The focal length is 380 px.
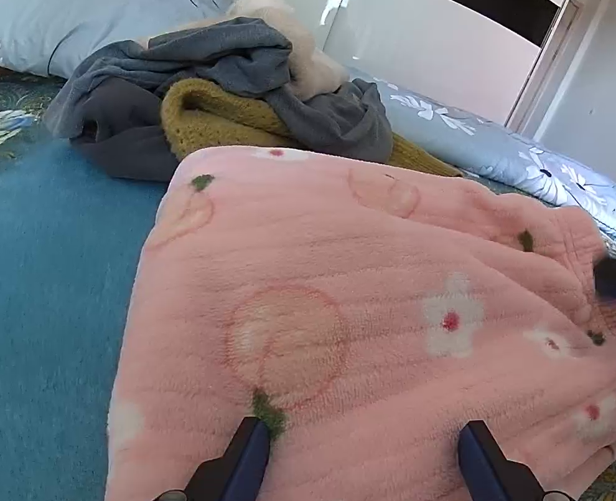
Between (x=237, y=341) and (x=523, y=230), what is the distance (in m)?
0.182

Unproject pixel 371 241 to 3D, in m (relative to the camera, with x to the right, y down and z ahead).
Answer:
(0.025, -0.004, 0.149)

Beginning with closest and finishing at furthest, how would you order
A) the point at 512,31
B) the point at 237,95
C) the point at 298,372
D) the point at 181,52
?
the point at 298,372 → the point at 181,52 → the point at 237,95 → the point at 512,31

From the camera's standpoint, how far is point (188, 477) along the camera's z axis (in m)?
0.085

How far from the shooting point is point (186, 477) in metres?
0.084

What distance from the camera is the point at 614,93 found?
7.038 feet

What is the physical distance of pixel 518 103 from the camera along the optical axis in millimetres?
1758

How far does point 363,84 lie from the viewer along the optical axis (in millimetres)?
611

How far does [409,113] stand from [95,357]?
2.305 feet

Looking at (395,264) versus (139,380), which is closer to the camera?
(139,380)

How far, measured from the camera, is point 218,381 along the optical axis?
10.7 centimetres

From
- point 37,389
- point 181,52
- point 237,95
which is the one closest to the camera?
point 37,389

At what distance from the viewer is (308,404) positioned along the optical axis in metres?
0.107

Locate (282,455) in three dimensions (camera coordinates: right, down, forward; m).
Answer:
(-0.009, 0.056, 0.095)

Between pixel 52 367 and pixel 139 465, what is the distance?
10.2cm

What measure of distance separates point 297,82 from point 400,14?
5.218 feet

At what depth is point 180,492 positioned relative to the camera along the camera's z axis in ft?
0.223

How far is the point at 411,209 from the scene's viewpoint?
195 mm

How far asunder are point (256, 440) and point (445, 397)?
0.207 feet

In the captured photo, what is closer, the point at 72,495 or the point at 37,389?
the point at 72,495

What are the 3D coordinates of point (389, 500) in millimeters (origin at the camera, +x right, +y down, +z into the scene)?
(21, 67, 85)

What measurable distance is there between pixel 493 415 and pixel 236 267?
10.2cm

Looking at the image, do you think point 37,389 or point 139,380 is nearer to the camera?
point 139,380
